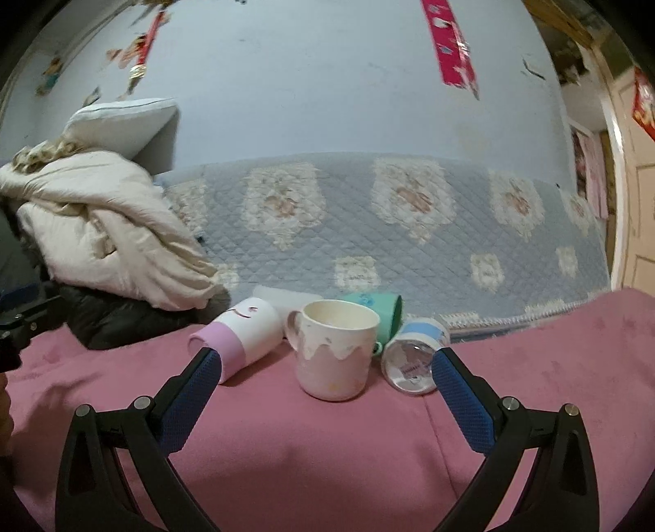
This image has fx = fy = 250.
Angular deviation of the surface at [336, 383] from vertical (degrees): 1
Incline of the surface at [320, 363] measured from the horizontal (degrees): 89
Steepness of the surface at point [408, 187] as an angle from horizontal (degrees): 76
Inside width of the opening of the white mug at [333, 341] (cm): 7
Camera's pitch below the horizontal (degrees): 12
